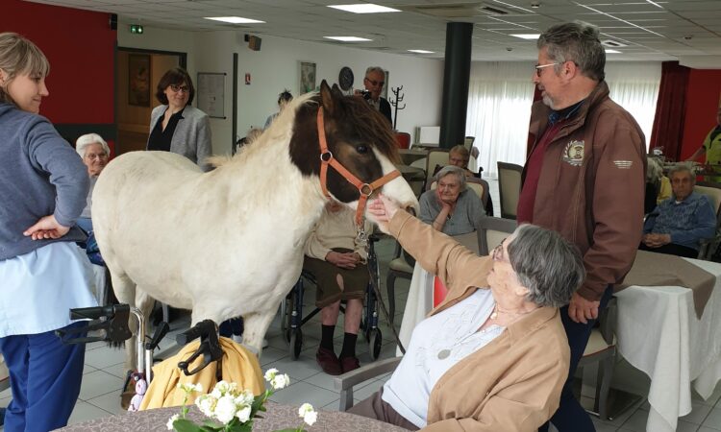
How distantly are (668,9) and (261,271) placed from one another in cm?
711

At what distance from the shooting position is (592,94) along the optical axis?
7.09 ft

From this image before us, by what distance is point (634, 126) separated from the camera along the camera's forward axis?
2137mm

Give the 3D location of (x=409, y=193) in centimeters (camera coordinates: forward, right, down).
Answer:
(228, 17, -8)

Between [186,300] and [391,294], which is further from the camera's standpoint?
[391,294]

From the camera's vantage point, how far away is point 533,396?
1657 millimetres

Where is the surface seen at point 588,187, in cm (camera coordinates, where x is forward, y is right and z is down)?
(218, 74, -9)

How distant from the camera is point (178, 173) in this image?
2.95 meters

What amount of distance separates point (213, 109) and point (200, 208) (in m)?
10.7

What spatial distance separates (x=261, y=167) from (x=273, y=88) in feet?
36.8

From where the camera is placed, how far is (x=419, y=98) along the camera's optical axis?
59.1 ft

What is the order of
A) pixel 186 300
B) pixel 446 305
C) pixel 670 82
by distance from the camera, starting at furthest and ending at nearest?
pixel 670 82 > pixel 186 300 > pixel 446 305

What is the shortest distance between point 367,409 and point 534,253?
713 millimetres

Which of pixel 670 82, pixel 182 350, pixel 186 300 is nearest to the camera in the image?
pixel 182 350

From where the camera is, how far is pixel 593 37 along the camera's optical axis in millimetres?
2168

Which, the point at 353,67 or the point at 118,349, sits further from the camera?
the point at 353,67

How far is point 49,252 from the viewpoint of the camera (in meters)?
2.07

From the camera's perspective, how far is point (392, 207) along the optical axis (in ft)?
7.38

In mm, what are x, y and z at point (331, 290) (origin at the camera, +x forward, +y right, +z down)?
(3902, -171, 434)

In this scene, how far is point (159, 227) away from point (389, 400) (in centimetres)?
122

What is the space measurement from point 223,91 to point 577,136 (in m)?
11.1

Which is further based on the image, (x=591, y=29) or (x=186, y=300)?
(x=186, y=300)

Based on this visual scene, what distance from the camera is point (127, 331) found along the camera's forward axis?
1621mm
